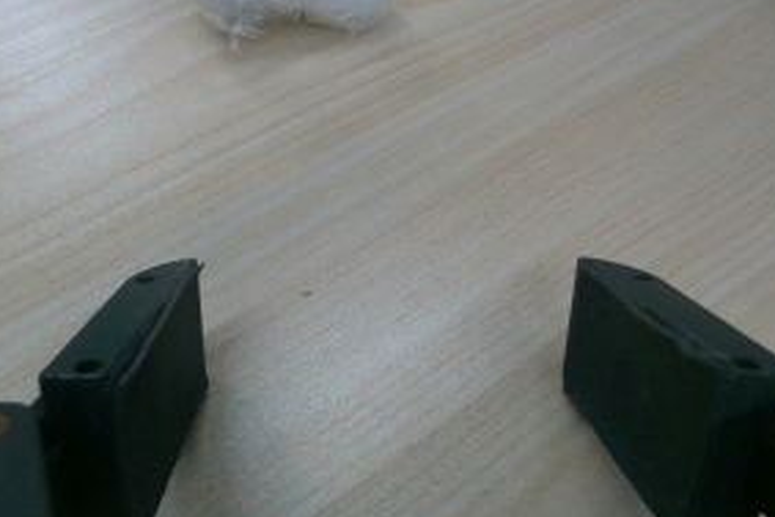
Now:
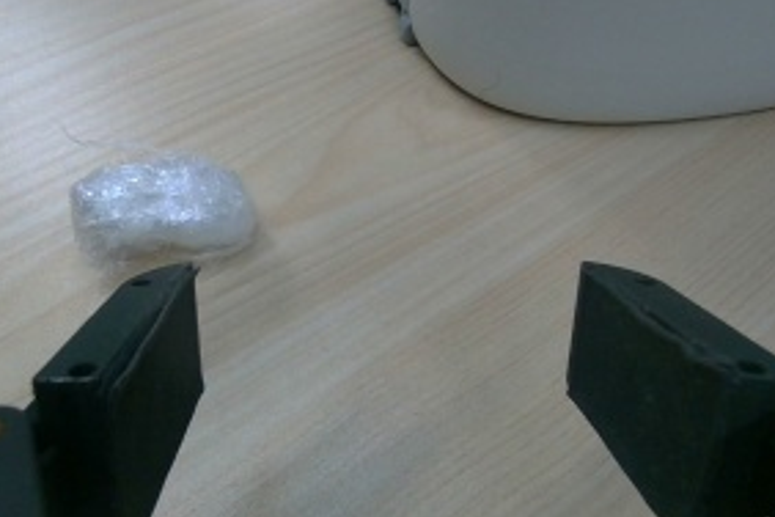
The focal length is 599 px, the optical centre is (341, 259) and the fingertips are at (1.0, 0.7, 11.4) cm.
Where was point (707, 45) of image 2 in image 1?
out of view
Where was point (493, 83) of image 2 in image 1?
out of view
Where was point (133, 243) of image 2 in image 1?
[265, 1]
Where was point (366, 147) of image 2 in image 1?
out of view
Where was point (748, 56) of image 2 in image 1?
out of view
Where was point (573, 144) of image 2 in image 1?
out of view
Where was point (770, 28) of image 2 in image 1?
out of view
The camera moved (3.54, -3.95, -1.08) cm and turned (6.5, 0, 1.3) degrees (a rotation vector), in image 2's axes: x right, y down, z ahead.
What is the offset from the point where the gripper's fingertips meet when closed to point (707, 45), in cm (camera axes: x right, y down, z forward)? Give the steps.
In image 1: out of view, so can't triangulate
Estimated depth ≈ 17.7 cm
Right of the camera ≈ 11.0 cm
Down from the camera ≈ -6.4 cm
From the fingertips = (right, down, depth) - fingertips = (11.0, -6.4, 17.7) - (1.0, 0.7, 11.4) = (10.0, -7.1, 6.3) cm
Between the fingers? no
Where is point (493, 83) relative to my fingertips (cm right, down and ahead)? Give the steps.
In image 1: out of view, so can't triangulate
Estimated depth ≈ 20.2 cm
Right of the camera = (x - centre x) × depth / focal length = (493 - 341) × 20.2 / 599 = 5.1 cm
Down from the camera = (y - centre y) × depth / focal length = (83 - 259) × 20.2 / 599 = -5.9 cm
From the fingertips = (right, down, depth) - fingertips = (5.1, -5.9, 20.2) - (1.0, 0.7, 11.4) = (4.1, -6.6, 8.8) cm
Between the fingers? no
